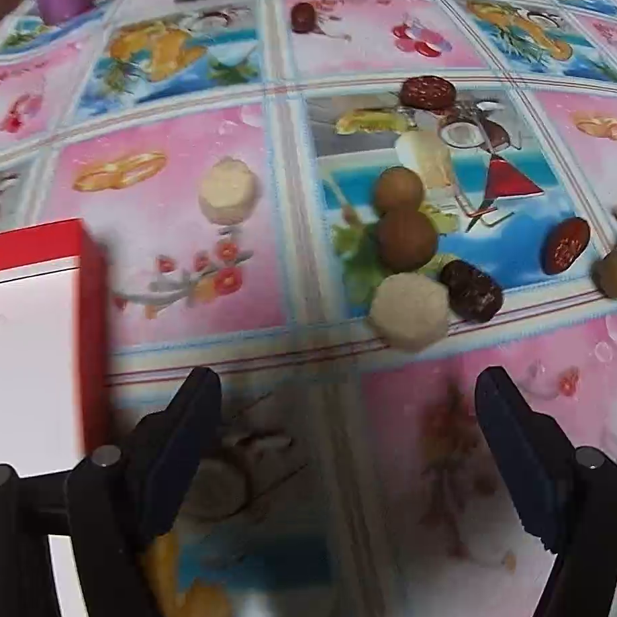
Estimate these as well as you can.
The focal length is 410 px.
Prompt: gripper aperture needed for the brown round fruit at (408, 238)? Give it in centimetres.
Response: Probably around 2.3 cm.

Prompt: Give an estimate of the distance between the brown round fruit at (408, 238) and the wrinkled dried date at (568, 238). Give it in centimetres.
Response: Approximately 7.5 cm.

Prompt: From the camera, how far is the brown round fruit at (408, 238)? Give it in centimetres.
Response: 14.8 cm.

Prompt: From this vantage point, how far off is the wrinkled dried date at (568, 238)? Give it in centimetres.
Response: Close to 16.1 cm.

